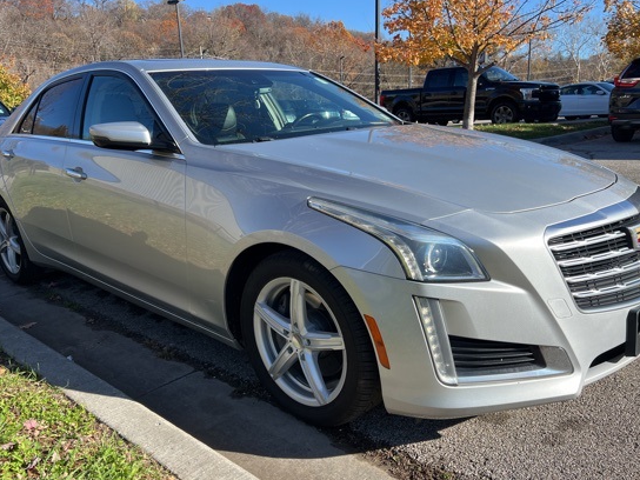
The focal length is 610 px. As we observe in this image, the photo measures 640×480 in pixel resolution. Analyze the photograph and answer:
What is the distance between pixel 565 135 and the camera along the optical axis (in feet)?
43.7

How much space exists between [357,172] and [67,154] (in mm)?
2216

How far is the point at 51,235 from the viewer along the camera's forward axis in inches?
167

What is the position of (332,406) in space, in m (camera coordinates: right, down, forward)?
(0.05, 0.71, 2.62)

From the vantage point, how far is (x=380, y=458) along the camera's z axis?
2607 millimetres

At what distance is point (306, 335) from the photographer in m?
2.65

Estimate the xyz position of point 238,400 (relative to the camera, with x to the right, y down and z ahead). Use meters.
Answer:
(-0.41, 0.81, 3.11)

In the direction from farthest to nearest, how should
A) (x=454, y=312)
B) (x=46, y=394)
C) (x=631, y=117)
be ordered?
(x=631, y=117) > (x=46, y=394) > (x=454, y=312)

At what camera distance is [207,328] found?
3.12 metres

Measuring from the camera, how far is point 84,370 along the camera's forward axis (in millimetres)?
3221

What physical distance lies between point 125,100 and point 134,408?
73.7 inches

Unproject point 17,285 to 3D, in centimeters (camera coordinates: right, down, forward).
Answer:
(-251, 38, 505)

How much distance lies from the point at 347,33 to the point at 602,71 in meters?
29.7

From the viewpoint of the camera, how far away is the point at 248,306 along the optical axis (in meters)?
2.83

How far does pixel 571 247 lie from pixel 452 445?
0.98 m

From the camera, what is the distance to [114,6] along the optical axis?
20017 millimetres

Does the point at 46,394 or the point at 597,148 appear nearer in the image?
the point at 46,394

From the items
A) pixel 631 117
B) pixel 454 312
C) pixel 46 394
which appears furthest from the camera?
pixel 631 117

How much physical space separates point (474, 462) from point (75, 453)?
1597mm

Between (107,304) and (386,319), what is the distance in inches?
116

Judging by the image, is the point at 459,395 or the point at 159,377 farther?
the point at 159,377

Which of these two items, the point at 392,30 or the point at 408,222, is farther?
the point at 392,30

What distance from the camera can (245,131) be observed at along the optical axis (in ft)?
10.9
